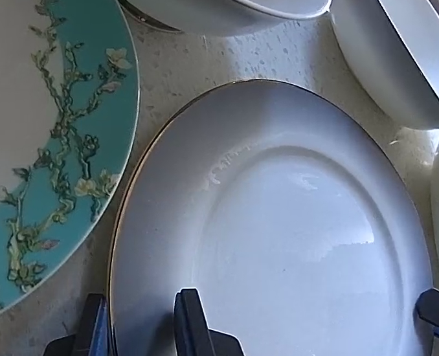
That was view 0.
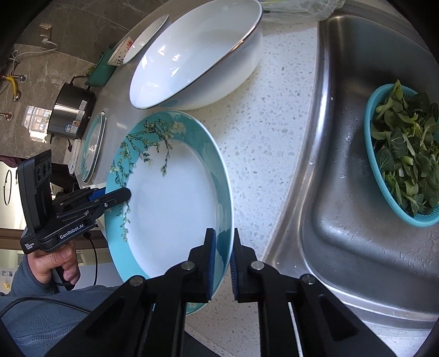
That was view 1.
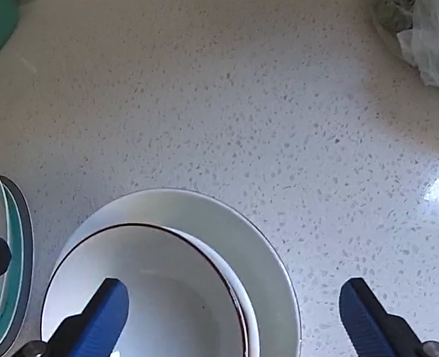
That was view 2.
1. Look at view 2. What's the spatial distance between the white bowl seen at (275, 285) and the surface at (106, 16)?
38.3 centimeters
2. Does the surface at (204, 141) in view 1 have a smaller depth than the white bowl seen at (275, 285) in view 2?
yes
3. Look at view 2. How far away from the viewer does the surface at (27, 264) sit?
24.3 centimeters
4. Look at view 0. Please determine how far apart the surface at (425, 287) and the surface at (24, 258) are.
23.0 centimeters
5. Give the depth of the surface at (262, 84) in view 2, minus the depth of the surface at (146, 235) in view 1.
8.7 centimeters
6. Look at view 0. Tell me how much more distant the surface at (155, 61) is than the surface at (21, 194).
5.7 centimeters
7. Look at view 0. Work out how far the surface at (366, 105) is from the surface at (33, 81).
23.4 centimeters
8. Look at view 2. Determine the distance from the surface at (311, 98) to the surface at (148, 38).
18.9 centimeters
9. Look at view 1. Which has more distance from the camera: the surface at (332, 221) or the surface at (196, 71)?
the surface at (196, 71)
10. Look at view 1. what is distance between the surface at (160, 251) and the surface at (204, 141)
12.4 centimeters
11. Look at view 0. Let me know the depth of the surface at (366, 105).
28.4 centimeters
